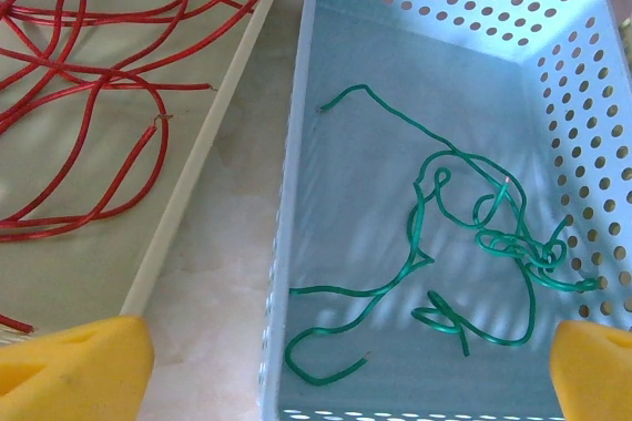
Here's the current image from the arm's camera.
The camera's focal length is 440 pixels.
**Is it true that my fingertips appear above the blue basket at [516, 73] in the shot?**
No.

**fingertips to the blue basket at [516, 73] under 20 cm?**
No.

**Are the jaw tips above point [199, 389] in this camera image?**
Yes.

